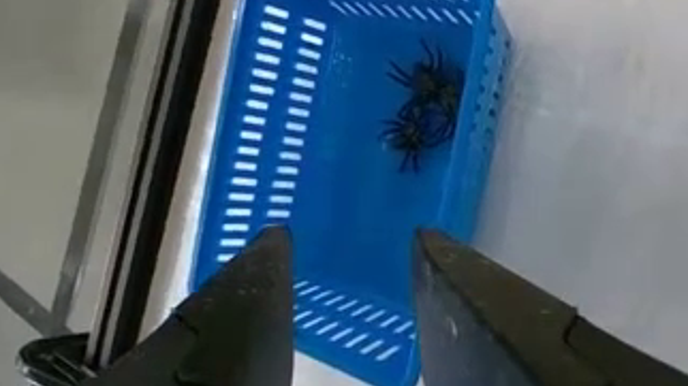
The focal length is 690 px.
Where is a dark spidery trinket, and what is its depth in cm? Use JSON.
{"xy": [419, 105], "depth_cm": 30.0}
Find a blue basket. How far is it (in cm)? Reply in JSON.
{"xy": [306, 173], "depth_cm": 33.2}
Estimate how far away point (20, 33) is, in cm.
209.8
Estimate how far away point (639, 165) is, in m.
0.252
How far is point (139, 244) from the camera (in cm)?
39.9
